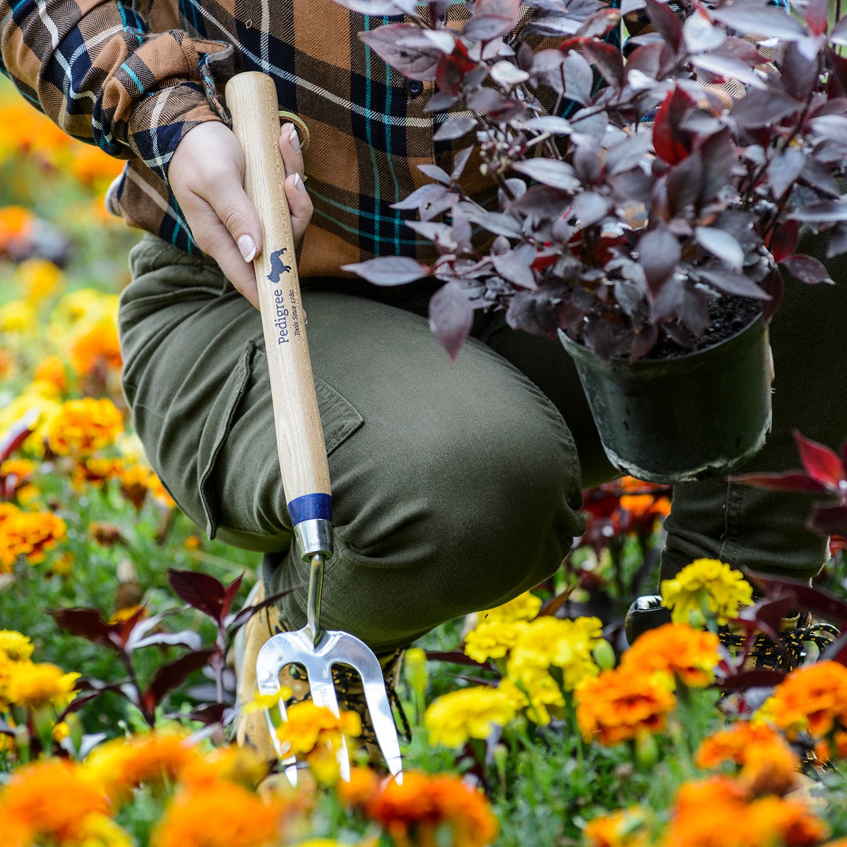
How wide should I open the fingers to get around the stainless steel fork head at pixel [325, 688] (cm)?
Looks like 9.0 cm.
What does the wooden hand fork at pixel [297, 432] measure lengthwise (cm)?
It's 46.9 cm long.
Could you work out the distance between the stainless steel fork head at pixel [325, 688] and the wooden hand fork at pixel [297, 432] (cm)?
My estimate is 16.7 cm.
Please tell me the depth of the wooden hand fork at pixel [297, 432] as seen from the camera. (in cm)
96.2 cm from the camera.
